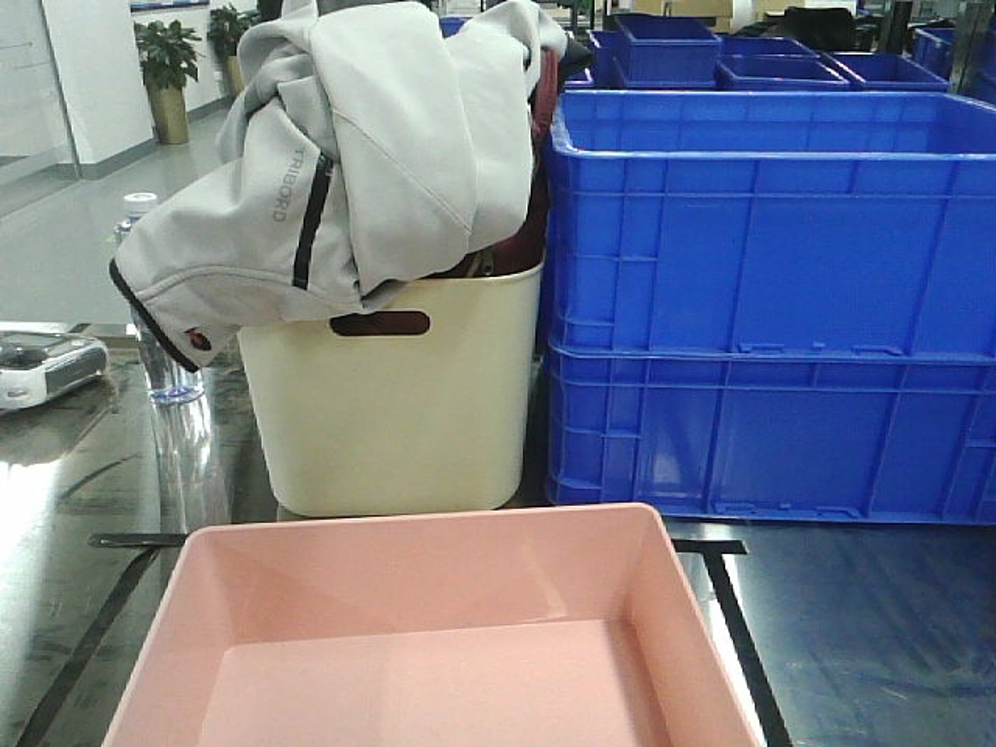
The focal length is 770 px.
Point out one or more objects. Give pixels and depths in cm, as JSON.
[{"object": "pink plastic bin", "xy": [584, 620], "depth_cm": 57.4}, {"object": "white handheld device", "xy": [38, 368], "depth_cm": 83.1}, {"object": "clear water bottle", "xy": [175, 383], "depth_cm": 87.0}, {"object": "grey jacket", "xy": [363, 151], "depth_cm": 45.9}, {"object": "cream plastic basket", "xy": [417, 400], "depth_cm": 62.6}]
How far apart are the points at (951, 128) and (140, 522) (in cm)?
86.9
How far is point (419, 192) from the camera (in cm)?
47.5
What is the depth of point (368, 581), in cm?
54.7
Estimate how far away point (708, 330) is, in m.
0.608
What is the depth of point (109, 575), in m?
0.628
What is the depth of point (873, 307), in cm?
59.8
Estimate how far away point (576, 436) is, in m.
0.661
